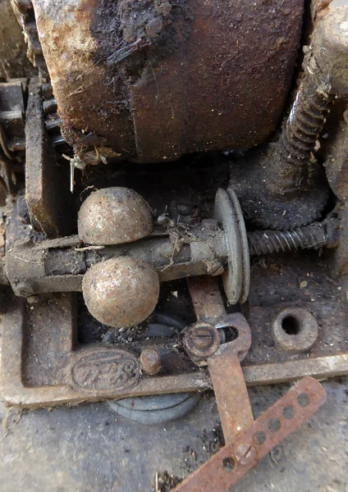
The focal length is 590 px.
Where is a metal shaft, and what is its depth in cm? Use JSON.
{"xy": [150, 249], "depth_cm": 12.7}
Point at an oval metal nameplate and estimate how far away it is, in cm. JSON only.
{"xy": [105, 371], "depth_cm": 12.9}
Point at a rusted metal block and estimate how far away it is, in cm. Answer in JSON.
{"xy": [45, 174], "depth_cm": 13.1}
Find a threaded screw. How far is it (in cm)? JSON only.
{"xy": [293, 239], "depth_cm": 13.2}
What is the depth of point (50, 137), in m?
0.14
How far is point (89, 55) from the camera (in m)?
0.11
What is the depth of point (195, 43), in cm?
11.4
